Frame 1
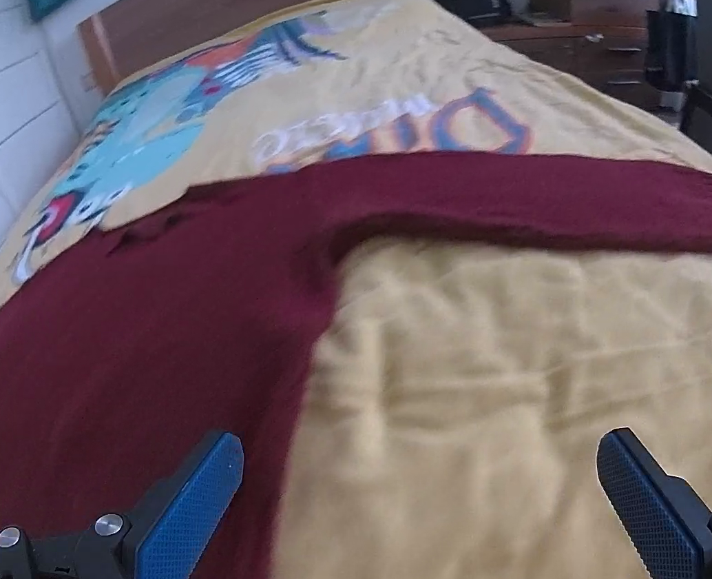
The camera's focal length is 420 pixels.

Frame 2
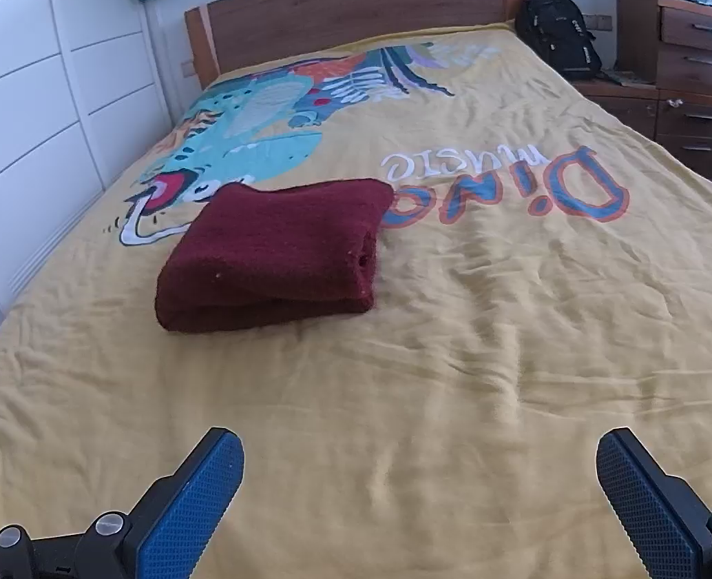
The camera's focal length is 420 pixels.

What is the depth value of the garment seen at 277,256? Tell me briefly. Close to 44.1 centimetres.
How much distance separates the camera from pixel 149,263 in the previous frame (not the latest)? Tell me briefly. Around 44.2 centimetres.
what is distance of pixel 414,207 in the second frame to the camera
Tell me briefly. About 60.3 centimetres from the camera.
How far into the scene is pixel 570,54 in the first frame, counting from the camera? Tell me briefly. Looks like 145.3 centimetres.
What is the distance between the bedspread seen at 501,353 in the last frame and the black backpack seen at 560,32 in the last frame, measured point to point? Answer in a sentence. It's about 176.1 centimetres.
